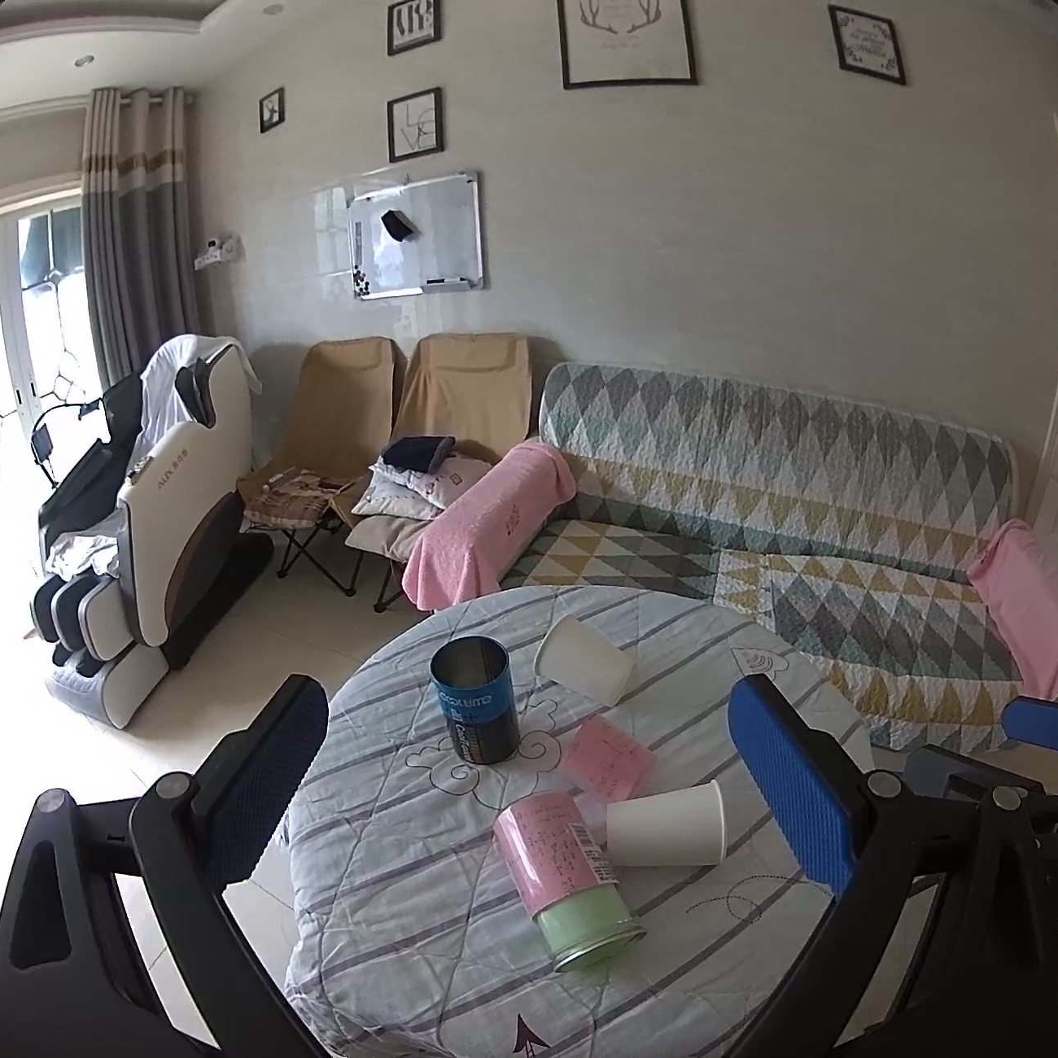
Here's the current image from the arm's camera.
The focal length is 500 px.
check: width of the dark blue can < 0.08 metres?
Answer: Yes.
I need to know which is nearer the camera, the massage chair or the small pink cup near (608, 752).
Answer: The small pink cup.
Can you tell me whether the dark blue can or the white paper cup near (665, 823) is closer to the camera?
Answer: The white paper cup.
Which is more close to camera, the round table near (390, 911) or the patterned sofa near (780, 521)?
Answer: The round table.
